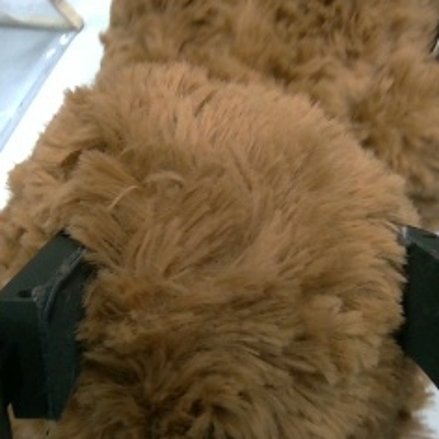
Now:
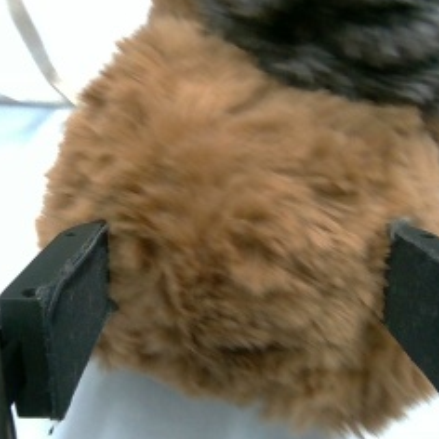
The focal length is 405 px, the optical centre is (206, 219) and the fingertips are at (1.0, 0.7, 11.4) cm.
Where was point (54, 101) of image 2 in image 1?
[58, 23]
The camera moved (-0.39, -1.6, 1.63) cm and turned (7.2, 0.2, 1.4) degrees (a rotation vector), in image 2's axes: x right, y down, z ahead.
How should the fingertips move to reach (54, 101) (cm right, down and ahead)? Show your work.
Match in image 1: (58, 23)
Lens distortion: small, but there's too little parallax to triangulate reliably
Depth ≈ 30.9 cm
Right of the camera = (x − centre x) × depth ÷ focal length = (54 − 206) × 30.9 ÷ 405 = -11.6 cm
Down from the camera = (y − centre y) × depth ÷ focal length = (101 − 219) × 30.9 ÷ 405 = -9.0 cm
Offset = (right, down, depth) − fingertips = (-11.6, -9.0, 30.9) − (1.0, 0.7, 11.4) = (-12.6, -9.7, 19.5) cm
If I closed now, would that point be between the fingertips? no
